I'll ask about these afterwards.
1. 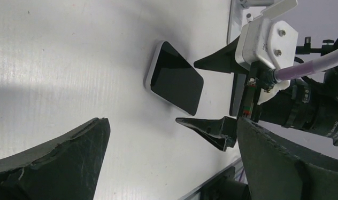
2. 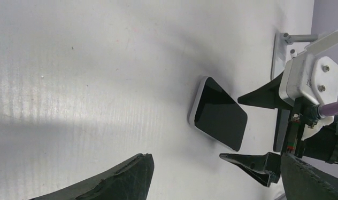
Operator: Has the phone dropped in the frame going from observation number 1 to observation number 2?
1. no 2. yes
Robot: 2. yes
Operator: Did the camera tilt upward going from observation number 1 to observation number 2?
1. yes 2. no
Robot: 1. yes
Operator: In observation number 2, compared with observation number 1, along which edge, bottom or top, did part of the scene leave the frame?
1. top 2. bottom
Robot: 2. bottom
